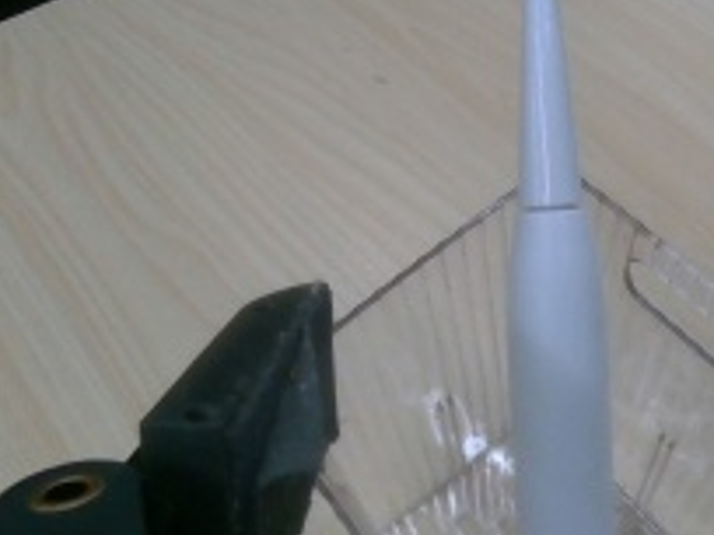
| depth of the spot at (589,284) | 16.7cm |
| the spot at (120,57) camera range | 43.7cm |
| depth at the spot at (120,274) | 34.3cm |
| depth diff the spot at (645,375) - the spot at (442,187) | -14.7cm |
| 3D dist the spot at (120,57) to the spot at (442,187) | 20.4cm |
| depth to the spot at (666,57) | 36.8cm |
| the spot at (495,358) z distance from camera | 22.4cm |
